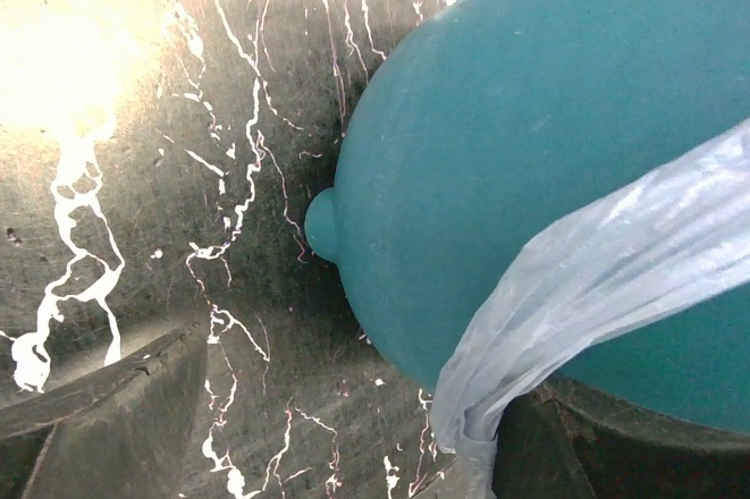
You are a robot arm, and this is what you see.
The separation between the fingertips and the thin translucent light-blue plastic bag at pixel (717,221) measures 9.8 cm.
In the left-right direction, the round teal plastic bin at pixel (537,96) is displaced from the claw by 5.6 cm right.
The fingertips would come level with the round teal plastic bin after a forward move of 3.9 cm.
